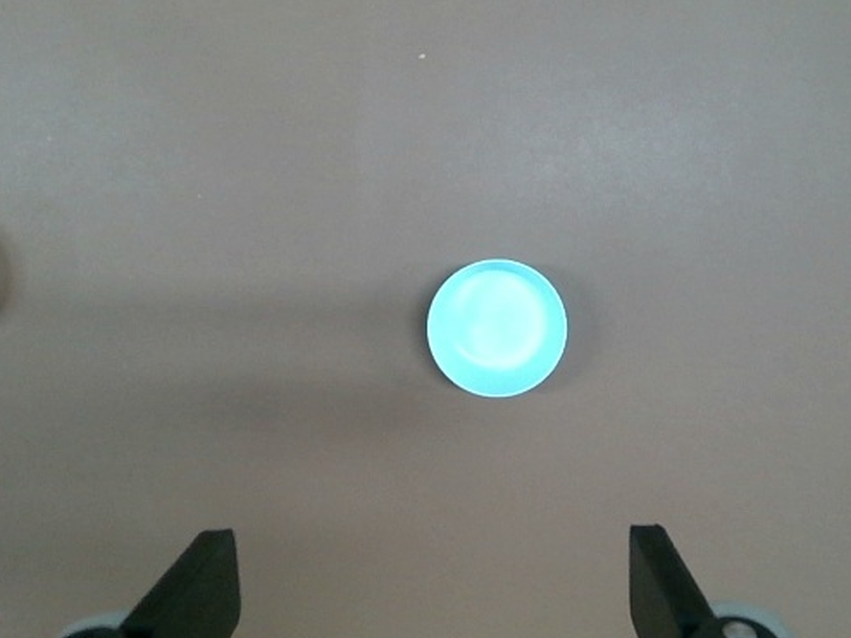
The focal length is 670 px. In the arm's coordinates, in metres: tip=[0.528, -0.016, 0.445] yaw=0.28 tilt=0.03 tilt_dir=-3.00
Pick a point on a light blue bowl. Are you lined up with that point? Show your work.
Light blue bowl: at (495, 314)
Spot straight below the gripper: (476, 306)
Gap right in the picture: about 0.016 m
Gap up in the picture: about -0.008 m
Picture right, in the arm's axes = (cos(yaw), sin(yaw)) = (cos(0.28), sin(0.28)) = (0.961, 0.276)
Picture up, in the arm's axes = (-sin(yaw), cos(yaw)) = (-0.276, 0.961)
Move = gap right * picture right + gap up * picture up = 0.016 * (0.961, 0.276) + (-0.008) * (-0.276, 0.961) = (0.018, -0.003) m
Target = tip + move = (0.528, -0.016) + (0.018, -0.003) = (0.546, -0.019) m
Distance to move = sqrt(0.018^2 + (-0.003)^2) = 0.018 m
Lined up (within 0.02 m)? 0.018 < 0.02, so yes
